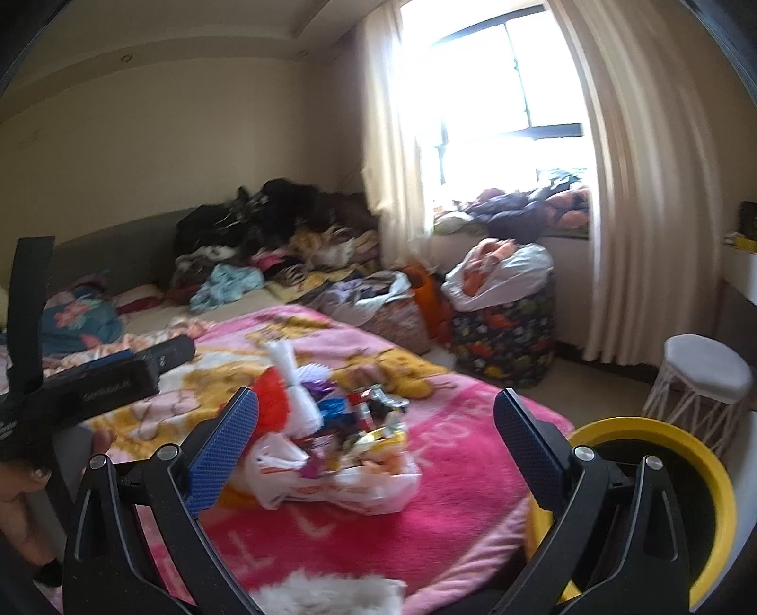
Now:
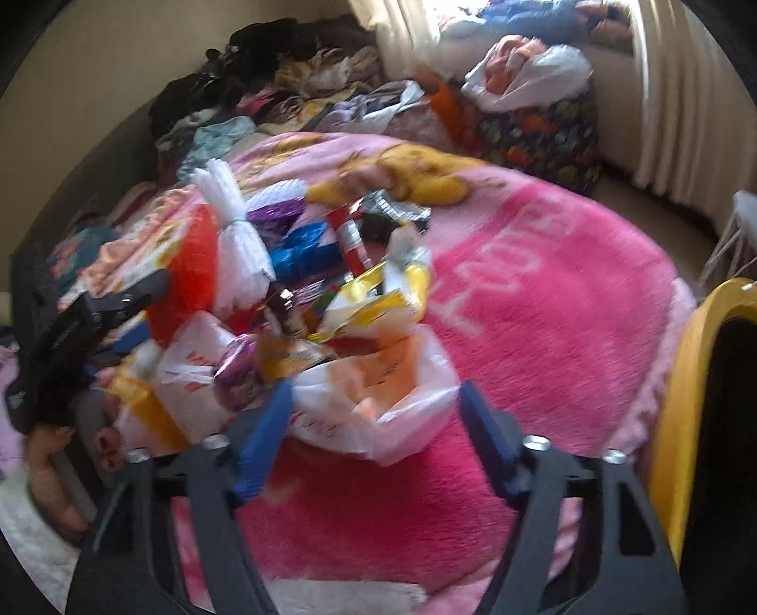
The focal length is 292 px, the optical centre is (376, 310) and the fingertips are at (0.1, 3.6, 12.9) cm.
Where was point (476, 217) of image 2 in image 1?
[435, 407]
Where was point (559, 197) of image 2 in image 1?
[489, 394]
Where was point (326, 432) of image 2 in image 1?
[357, 492]
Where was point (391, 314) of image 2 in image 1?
[389, 446]
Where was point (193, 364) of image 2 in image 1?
[274, 457]
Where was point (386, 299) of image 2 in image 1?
[387, 440]
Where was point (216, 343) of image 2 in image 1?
[286, 450]
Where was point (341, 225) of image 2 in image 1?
[357, 404]
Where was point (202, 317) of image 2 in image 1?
[279, 435]
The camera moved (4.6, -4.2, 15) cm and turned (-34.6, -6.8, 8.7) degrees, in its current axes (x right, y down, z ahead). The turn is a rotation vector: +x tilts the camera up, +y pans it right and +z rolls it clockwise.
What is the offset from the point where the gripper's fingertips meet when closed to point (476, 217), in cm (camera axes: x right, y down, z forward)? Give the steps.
In image 1: (435, 407)
Lens distortion: small
Corrected for the turn = (435, 407) rotated by (34.6, 6.8, -8.7) degrees = (473, 212)
Parallax in y = 212 - 217 = -5 px, too small to triangulate
Estimated depth ≈ 22.1 cm
Right of the camera ≈ 8.2 cm
Down from the camera ≈ -7.7 cm
From the fingertips = (right, down, depth) - fingertips = (8.2, -7.7, 22.1) - (0.1, 3.6, 12.9) = (8.1, -11.3, 9.2) cm
Between the fingers? no
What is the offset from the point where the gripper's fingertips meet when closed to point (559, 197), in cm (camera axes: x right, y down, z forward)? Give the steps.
In image 1: (489, 394)
Lens distortion: too large to triangulate
Estimated depth ≈ 20.2 cm
Right of the camera ≈ 15.9 cm
Down from the camera ≈ -9.8 cm
From the fingertips = (right, down, depth) - fingertips = (15.9, -9.8, 20.2) - (0.1, 3.6, 12.9) = (15.8, -13.4, 7.3) cm
Between the fingers? no
